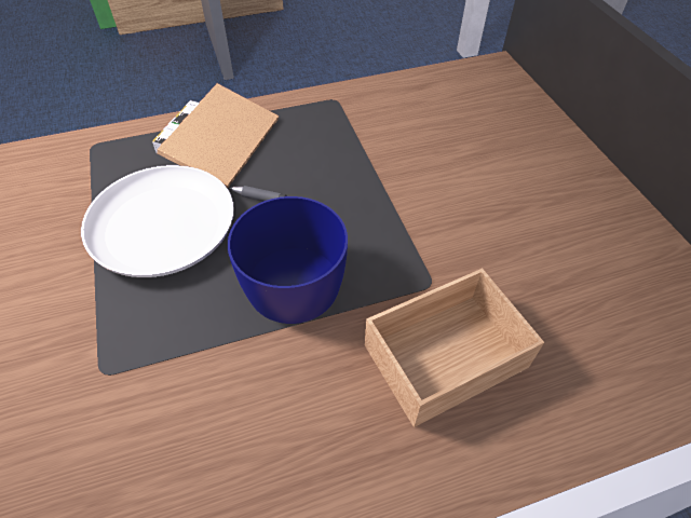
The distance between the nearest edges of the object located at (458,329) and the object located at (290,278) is 57 mm.
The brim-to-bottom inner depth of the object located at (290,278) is 86 mm.
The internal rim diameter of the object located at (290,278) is 131 mm.
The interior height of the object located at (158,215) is 20 mm.
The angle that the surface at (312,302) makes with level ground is 84°.
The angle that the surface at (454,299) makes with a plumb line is 1°.
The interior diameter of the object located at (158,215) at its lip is 193 mm.
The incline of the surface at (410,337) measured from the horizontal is 0°.
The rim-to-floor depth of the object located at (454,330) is 54 mm.
